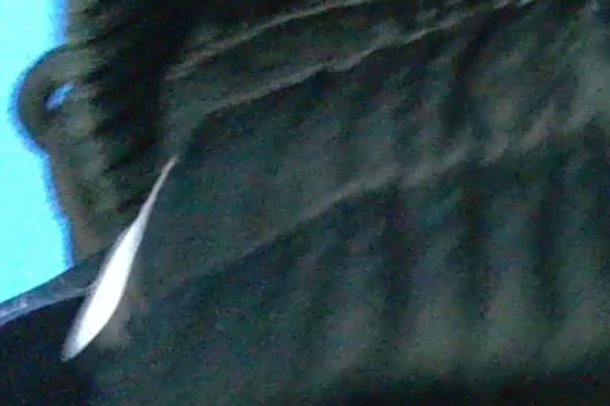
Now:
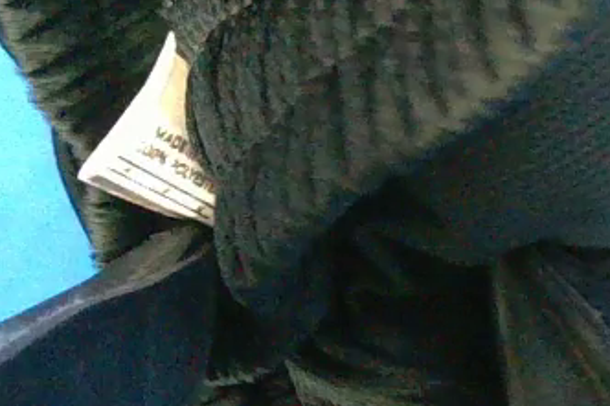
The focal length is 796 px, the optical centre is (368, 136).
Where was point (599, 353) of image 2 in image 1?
on the gripper
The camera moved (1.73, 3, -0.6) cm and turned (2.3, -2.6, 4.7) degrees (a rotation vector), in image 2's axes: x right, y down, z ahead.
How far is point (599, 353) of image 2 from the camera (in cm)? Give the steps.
Match in image 1: it moves with the camera, so can't triangulate
Depth by eye ≈ 9.2 cm
